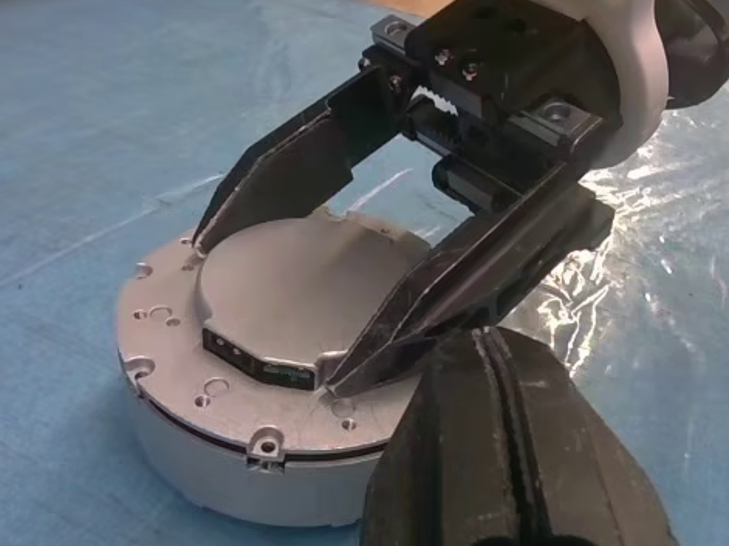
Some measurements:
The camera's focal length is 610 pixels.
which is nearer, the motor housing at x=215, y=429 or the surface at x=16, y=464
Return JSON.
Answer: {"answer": "motor housing at x=215, y=429"}
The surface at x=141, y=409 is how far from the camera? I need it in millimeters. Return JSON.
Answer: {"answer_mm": 137}
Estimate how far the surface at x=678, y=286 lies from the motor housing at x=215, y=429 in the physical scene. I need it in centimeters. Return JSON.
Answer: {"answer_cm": 21.7}
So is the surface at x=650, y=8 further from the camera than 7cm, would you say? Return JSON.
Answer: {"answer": true}
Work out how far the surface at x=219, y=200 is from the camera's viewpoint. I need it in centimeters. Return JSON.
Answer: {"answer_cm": 16.6}
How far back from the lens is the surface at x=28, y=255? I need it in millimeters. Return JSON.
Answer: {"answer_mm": 226}
